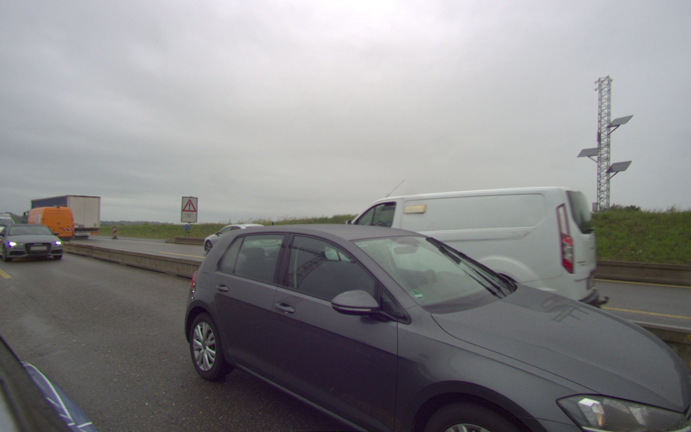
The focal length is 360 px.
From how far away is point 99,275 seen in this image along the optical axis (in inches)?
420

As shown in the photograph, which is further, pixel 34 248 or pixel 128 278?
pixel 34 248

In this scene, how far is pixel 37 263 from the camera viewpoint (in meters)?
13.7

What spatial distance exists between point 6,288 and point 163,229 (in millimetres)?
43071

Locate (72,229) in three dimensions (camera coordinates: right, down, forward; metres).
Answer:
(-18.30, 0.99, 24.51)

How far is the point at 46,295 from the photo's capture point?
25.1 ft

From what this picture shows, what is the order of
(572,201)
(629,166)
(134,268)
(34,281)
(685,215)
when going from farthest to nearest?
(134,268) > (34,281) > (572,201) > (629,166) > (685,215)

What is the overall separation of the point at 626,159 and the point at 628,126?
37 cm

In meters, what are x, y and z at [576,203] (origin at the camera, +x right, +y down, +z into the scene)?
(2.96, -0.13, 4.51)

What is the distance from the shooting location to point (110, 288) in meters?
8.40

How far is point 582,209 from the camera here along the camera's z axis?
446cm

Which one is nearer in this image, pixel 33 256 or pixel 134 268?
pixel 134 268

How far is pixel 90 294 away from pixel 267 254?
18.2 ft

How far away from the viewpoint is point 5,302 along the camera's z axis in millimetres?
6940

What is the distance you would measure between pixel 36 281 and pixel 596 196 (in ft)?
40.6

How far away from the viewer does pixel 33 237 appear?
14.6m

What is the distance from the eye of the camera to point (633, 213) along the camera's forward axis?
13.6 feet

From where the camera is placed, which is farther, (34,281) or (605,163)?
(34,281)

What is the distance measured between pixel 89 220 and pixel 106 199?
230 centimetres

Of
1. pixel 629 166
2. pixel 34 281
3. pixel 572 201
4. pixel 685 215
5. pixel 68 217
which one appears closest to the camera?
pixel 685 215

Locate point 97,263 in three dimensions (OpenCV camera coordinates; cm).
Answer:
(-943, 183, 1397)

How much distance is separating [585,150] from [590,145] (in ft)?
0.23

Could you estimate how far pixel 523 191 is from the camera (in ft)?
16.4
